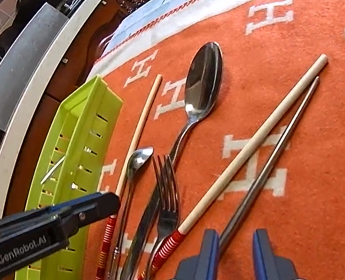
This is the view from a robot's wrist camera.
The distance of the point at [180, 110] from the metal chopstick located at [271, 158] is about 10.5 centimetres.
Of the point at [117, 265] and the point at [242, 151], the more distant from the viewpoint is the point at [117, 265].
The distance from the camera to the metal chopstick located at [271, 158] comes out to 13.7 centimetres.
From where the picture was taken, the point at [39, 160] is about 32.3 centimetres away.
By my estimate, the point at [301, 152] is 12.9 centimetres from the camera.
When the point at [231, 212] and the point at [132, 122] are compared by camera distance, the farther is the point at [132, 122].
